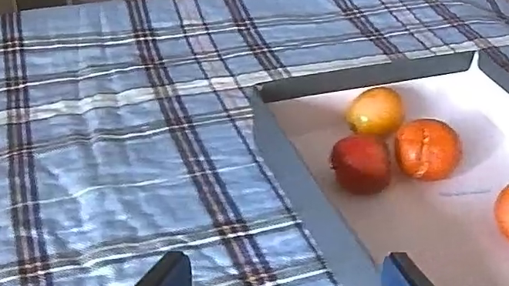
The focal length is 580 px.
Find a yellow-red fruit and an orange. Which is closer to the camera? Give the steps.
Yellow-red fruit: pixel (375, 110), depth: about 34.8 cm
Orange: pixel (427, 149), depth: about 31.6 cm
Comparison: 31.6 < 34.8
Closer to the camera: orange
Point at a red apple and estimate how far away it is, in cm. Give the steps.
Location: (362, 164)
Endpoints: (330, 164), (391, 164)
Span in pixels = 391 - 330 = 61 px
Actual span: about 3.3 cm
Depth = focal length * actual span / span in pixels = 580 * 3.3 / 61 = 31.4 cm
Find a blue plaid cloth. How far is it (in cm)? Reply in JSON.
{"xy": [18, 149], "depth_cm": 33.7}
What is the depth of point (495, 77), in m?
0.381
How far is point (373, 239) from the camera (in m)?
0.292
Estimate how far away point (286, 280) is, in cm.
27.4
